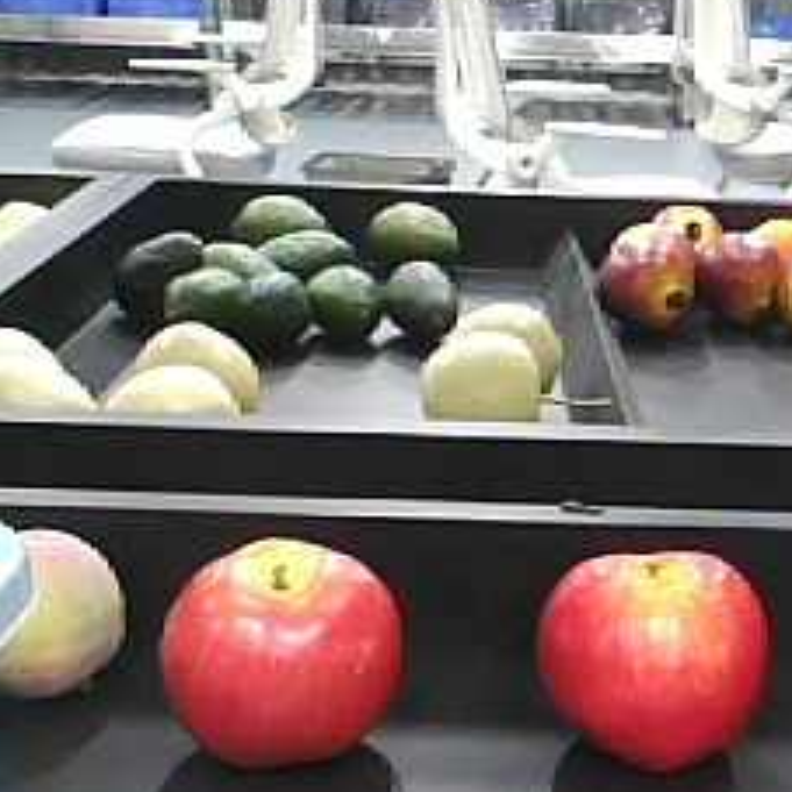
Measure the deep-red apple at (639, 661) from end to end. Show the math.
Actual span ≈ 9.5 cm
Opposite edges: (539, 661), (765, 661)
Span in pixels = 765 − 539 = 226 px
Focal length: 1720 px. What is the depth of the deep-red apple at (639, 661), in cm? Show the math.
Depth = focal length × actual span ÷ span in pixels = 1720 × 9.5 ÷ 226 = 72.3 cm
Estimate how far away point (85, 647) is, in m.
0.768
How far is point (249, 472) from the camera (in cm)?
91.3
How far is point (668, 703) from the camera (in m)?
0.697
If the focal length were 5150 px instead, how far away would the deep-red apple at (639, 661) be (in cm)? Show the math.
Depth = focal length × actual span ÷ span in pixels = 5150 × 9.5 ÷ 226 = 216.5 cm
